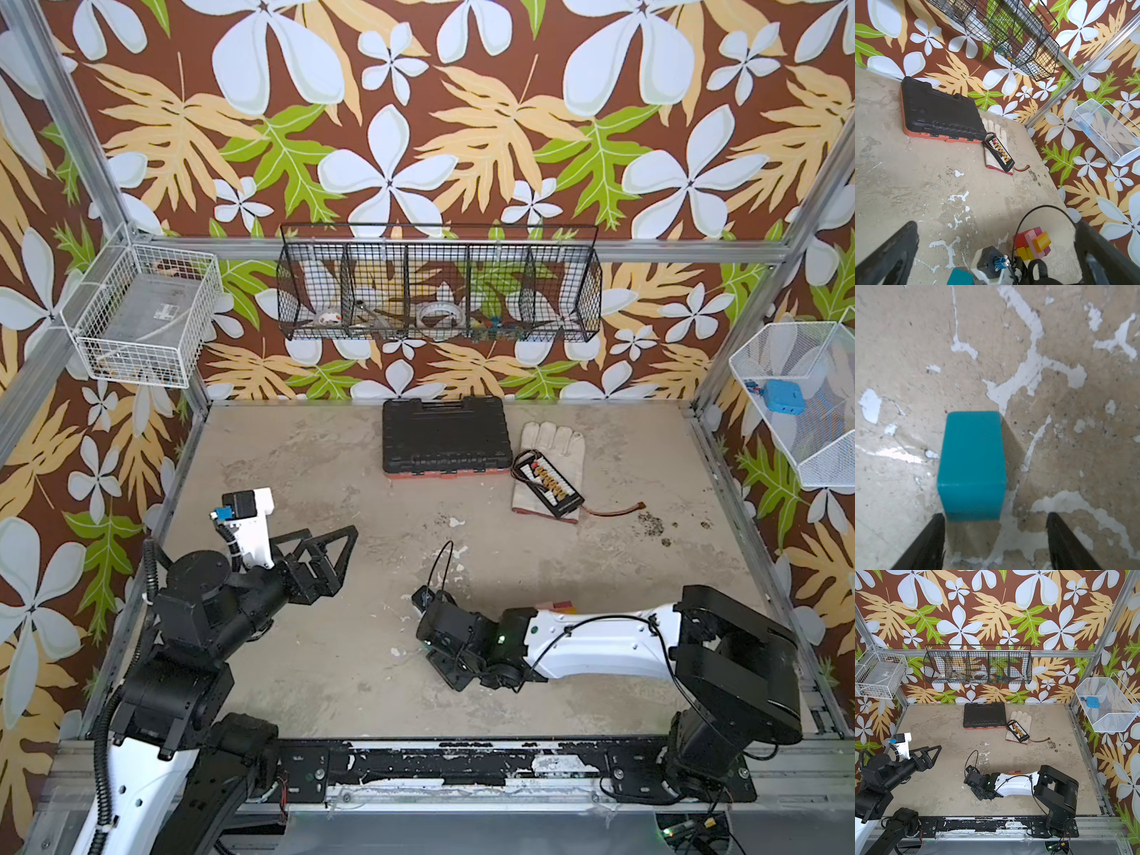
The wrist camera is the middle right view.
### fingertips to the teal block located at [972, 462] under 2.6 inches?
yes

